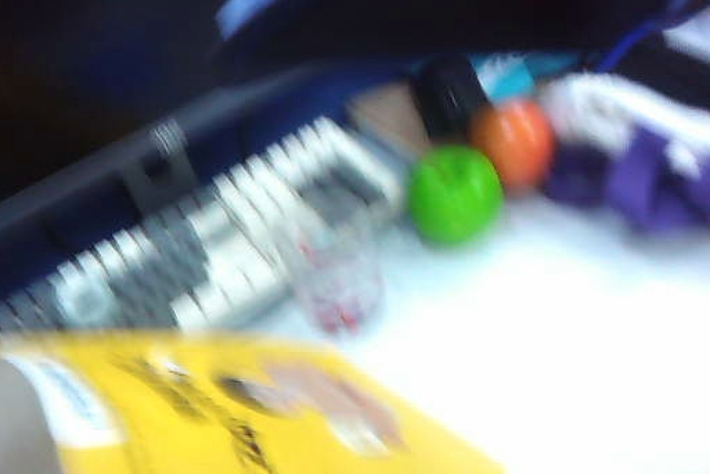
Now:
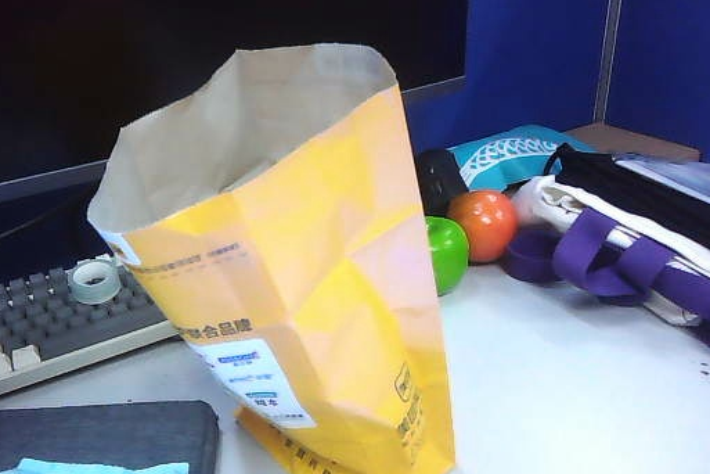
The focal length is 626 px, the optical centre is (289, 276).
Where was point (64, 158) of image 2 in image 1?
[14, 192]
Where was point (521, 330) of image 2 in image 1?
[571, 277]
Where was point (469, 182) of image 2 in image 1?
[490, 87]
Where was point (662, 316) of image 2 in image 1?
out of view
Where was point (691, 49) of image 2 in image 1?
out of view
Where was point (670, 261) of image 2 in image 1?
out of view
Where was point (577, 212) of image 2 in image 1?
[627, 124]
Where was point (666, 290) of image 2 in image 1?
out of view
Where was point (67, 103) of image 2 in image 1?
out of view
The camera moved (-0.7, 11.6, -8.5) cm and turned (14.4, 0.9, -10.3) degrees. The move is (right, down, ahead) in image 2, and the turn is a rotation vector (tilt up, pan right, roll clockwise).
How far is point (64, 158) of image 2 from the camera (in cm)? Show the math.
In image 1: (14, 192)
Lens distortion: small
With the camera's turn undone = (14, 192) rotated by (-14.4, -0.9, 10.3) degrees = (11, 301)
Disparity in y = 301 - 158 = 143 px
Pixels from centre = 301 - 276 = 25 px
Depth = (focal length × move down - pixels from centre × move ahead) / disparity = (626 × 11.6 - 25 × (-8.5)) / 143 = (7261.6 - (-212.5)) / 143 = 7474.1 / 143 = 52.3 cm
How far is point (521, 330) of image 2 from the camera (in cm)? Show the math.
In image 1: (571, 277)
Lens distortion: small
With the camera's turn undone = (571, 277) rotated by (-14.4, -0.9, 10.3) degrees = (552, 489)
Disparity in y = 489 - 330 = 159 px
Pixels from centre = 489 - 276 = 213 px
Depth = (focal length × move down - pixels from centre × move ahead) / disparity = (626 × 11.6 - 213 × (-8.5)) / 159 = (7261.6 - (-1810.5)) / 159 = 9072.1 / 159 = 57.1 cm
